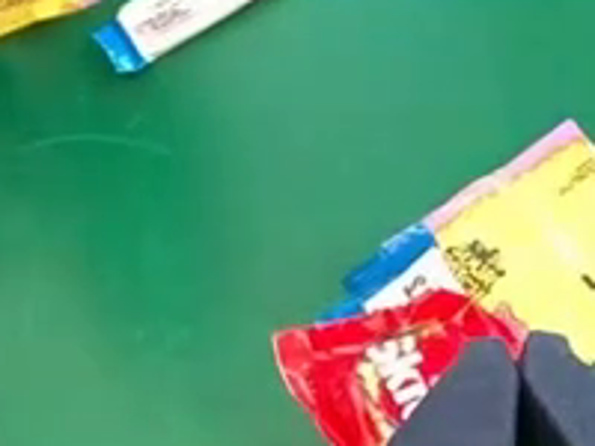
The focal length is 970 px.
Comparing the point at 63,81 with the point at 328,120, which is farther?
the point at 63,81

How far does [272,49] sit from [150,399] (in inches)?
5.91

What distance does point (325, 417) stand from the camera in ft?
0.945

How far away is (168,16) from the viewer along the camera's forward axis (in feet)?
1.348

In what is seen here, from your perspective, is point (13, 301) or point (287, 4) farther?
point (287, 4)

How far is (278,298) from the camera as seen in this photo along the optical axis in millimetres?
339

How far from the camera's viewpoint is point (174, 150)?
384 mm

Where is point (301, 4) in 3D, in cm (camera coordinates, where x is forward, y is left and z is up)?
(40.5, -0.3, 9.1)

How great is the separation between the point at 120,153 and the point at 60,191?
0.088 ft

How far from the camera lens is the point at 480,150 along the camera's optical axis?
0.347 m

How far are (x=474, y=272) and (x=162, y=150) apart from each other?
138 millimetres

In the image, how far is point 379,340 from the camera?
0.962ft

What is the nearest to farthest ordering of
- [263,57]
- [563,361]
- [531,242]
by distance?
[563,361] → [531,242] → [263,57]

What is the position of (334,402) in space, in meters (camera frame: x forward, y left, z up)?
(0.289, -0.012, -0.053)

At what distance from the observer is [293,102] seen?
0.381 m

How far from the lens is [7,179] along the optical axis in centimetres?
39.7

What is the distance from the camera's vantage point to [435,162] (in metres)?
0.349

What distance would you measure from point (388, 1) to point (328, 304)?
137 mm

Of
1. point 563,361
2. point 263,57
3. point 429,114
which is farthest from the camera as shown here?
point 263,57

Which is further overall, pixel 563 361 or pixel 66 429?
pixel 66 429

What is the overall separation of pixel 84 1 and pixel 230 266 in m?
0.152

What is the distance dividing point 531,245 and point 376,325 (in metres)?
0.061

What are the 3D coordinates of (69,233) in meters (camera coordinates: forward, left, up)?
(0.376, 0.083, -0.004)
